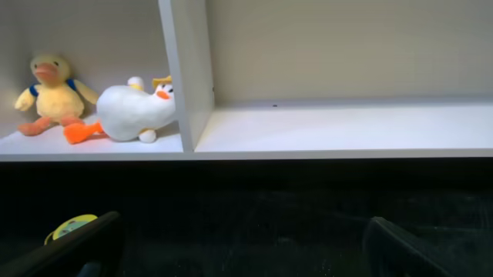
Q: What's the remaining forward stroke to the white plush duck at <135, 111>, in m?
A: 0.224 metres
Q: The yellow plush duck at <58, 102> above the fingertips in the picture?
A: yes
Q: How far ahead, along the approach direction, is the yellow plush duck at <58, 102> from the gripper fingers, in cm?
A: 30.2 centimetres
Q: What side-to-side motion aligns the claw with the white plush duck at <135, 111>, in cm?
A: left: 14.3 centimetres
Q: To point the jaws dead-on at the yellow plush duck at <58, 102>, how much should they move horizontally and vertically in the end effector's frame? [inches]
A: left: 11.9 inches / down: 2.4 inches
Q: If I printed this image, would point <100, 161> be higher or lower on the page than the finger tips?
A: higher
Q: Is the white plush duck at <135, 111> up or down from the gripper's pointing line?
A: down
